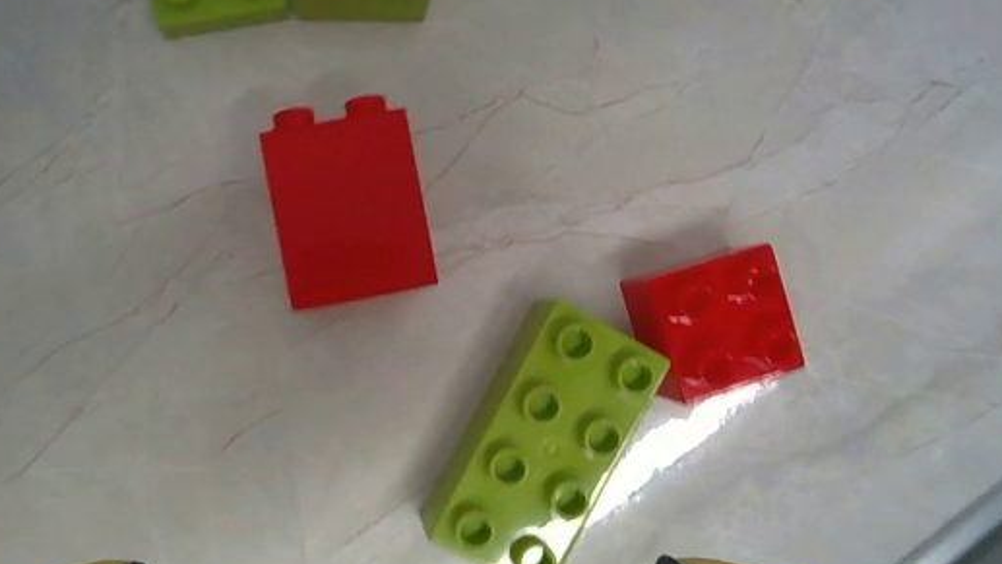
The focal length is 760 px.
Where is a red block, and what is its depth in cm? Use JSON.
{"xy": [344, 179], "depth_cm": 16.0}
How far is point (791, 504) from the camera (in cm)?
20.0
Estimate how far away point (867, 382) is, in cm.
20.1
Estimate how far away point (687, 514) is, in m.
0.198
